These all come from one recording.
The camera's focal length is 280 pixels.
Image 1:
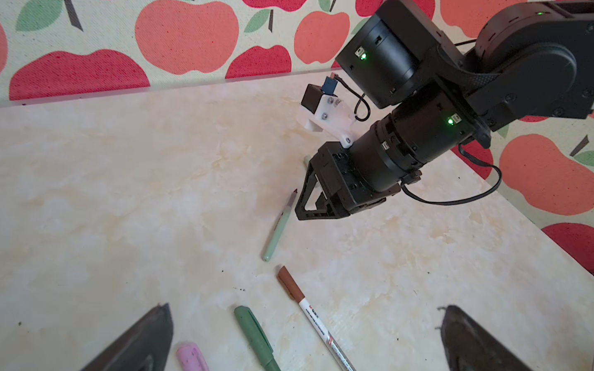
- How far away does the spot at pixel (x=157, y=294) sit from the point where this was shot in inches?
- I'd estimate 12.0 inches.
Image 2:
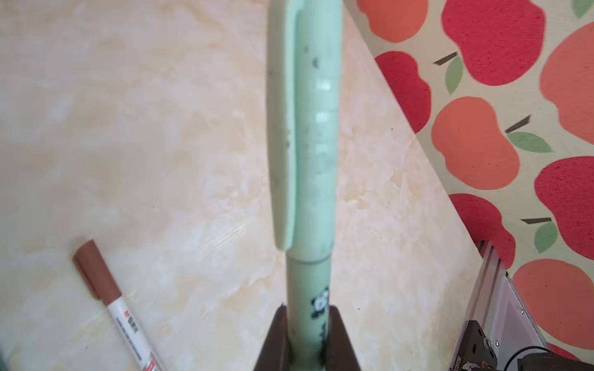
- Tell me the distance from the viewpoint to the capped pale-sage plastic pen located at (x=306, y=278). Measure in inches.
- Depth: 2.8 inches.
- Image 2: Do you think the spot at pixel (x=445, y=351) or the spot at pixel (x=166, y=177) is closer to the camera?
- It looks like the spot at pixel (x=166, y=177) is nearer.
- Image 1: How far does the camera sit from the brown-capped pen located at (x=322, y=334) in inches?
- I'd say 12.8 inches.
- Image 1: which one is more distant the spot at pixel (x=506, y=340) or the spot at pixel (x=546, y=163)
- The spot at pixel (x=546, y=163) is the farther one.
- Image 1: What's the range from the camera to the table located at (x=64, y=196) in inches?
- The table located at (x=64, y=196) sits about 13.1 inches away.
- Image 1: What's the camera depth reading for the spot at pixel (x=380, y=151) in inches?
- Somewhere near 9.9 inches.
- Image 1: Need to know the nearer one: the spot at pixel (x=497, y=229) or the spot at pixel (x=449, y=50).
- Should be the spot at pixel (x=449, y=50).
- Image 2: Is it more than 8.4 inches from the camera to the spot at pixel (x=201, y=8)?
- yep
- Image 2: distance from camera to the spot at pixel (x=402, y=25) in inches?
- I'd estimate 21.9 inches.
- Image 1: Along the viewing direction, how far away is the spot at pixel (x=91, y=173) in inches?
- The depth is 14.2 inches.
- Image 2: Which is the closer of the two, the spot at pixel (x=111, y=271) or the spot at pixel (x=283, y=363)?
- Should be the spot at pixel (x=283, y=363).
